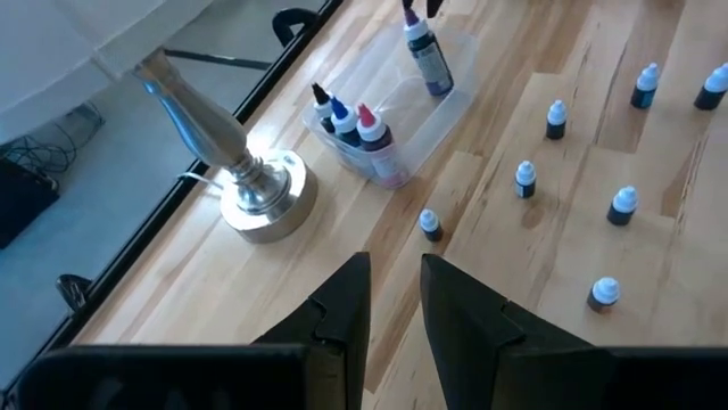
Determine the distance from the surface at (x=579, y=63) to the surface at (x=237, y=73). In feet, please. Leave out the unit.
7.6
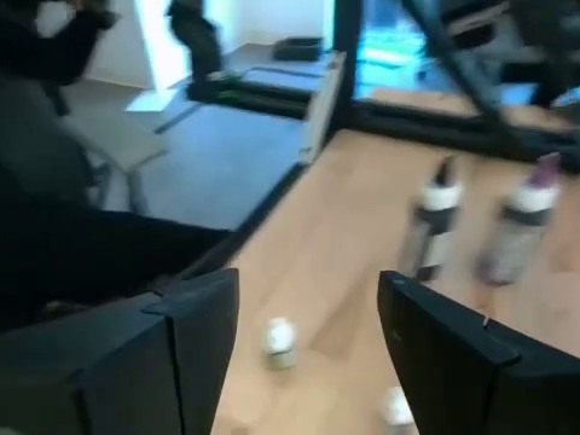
Determine the distance from the surface at (x=522, y=126) to the surface at (x=260, y=242). In feet, please. Leave out the unit.
1.3
